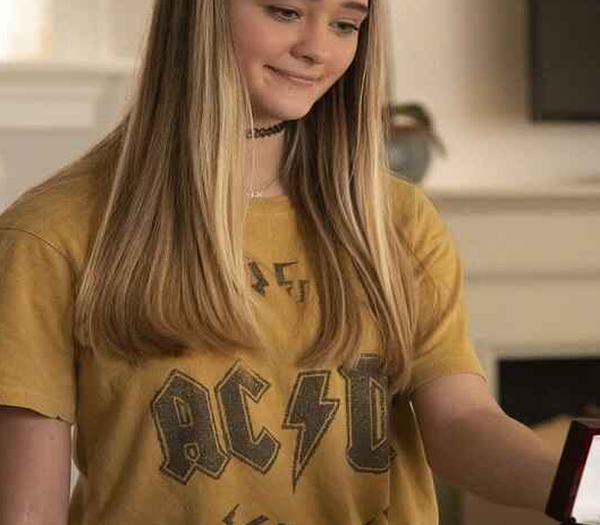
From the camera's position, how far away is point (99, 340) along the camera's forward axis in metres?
2.54

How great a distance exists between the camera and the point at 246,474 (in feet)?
8.43

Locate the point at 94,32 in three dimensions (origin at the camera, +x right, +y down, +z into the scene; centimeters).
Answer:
(-38, -42, 563)

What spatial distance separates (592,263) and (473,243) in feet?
0.94

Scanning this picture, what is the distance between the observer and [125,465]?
8.46 feet

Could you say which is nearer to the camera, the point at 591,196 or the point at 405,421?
the point at 405,421

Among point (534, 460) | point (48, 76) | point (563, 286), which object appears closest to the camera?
point (534, 460)

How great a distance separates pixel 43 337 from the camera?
2.55 metres

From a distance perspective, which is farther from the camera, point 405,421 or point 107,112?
point 107,112

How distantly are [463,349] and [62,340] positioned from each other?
44 centimetres

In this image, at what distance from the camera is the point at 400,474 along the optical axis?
8.98 ft

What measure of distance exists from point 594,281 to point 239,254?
3.68 m

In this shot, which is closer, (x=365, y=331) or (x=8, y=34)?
(x=365, y=331)

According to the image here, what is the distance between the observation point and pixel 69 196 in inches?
103

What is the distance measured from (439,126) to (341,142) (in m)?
3.45

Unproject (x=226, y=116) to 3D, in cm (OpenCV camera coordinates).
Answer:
(-6, -13, 265)

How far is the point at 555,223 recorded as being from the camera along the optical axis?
242 inches

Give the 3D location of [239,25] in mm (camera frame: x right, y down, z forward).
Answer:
(-52, -205, 2648)

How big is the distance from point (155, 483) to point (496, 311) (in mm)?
3659

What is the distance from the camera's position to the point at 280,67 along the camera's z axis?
8.72 feet

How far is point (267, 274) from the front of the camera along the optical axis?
2688 millimetres

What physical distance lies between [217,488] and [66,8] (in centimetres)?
315

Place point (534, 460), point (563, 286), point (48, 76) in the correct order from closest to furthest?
point (534, 460) → point (48, 76) → point (563, 286)
